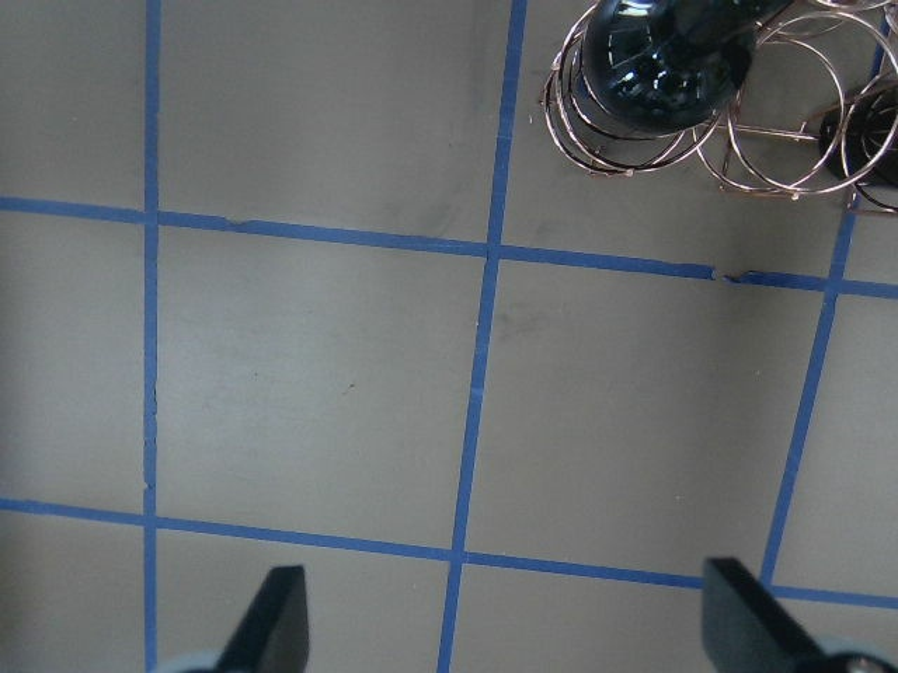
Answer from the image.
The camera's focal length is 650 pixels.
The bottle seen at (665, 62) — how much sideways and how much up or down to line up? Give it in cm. right 7.3; up 15.8
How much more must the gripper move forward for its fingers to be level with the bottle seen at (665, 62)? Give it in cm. 11.1
